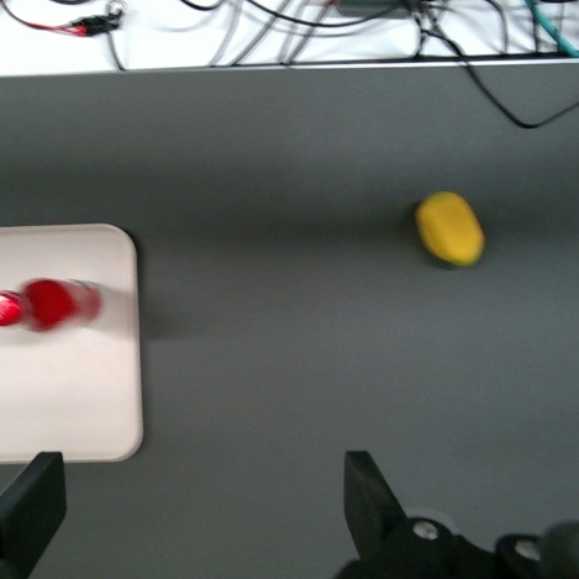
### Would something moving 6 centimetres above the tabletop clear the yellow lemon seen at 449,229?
Yes

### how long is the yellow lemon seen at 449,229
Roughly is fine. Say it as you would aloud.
Eight centimetres

